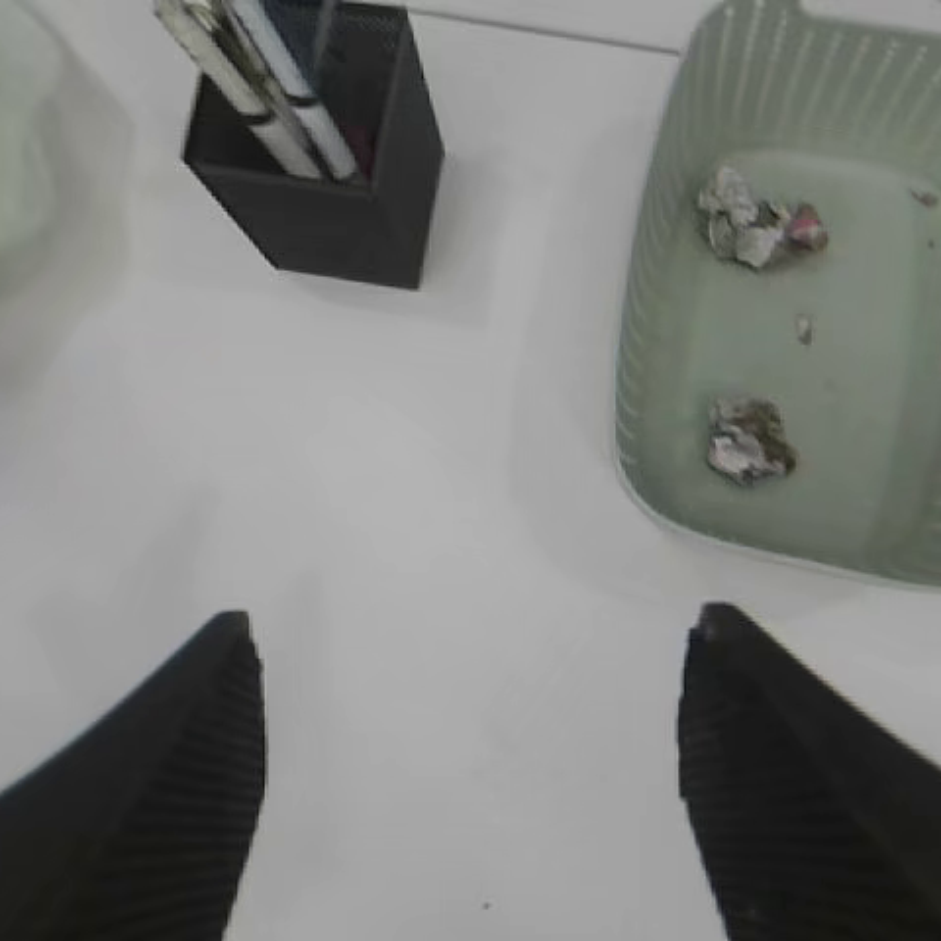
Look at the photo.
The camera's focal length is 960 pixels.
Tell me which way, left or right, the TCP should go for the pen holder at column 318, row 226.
Left
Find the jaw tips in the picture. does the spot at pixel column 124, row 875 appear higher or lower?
Lower
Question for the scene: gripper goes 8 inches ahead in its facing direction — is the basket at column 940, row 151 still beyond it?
Yes
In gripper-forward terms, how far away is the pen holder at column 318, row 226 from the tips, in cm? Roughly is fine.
About 29 centimeters
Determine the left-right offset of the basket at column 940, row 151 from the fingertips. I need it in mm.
Right 211 millimeters
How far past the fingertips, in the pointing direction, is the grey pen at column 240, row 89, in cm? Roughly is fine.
About 27 centimeters
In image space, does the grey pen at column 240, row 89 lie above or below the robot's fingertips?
Above
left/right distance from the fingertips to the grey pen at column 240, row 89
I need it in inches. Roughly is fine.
Left 3 inches
